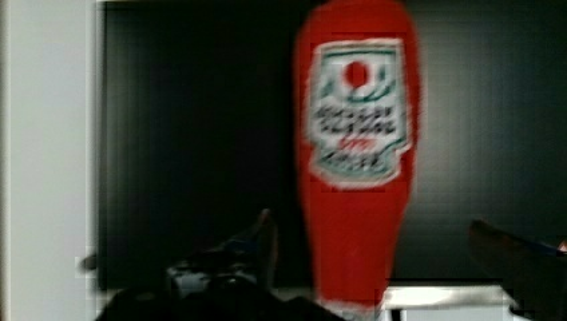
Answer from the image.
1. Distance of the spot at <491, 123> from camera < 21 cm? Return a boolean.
False
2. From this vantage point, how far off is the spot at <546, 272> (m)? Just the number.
0.12
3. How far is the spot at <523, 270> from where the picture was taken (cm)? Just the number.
13
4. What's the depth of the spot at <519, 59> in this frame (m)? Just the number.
0.29
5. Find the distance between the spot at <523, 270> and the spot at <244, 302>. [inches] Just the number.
4
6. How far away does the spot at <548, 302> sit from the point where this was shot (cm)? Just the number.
12
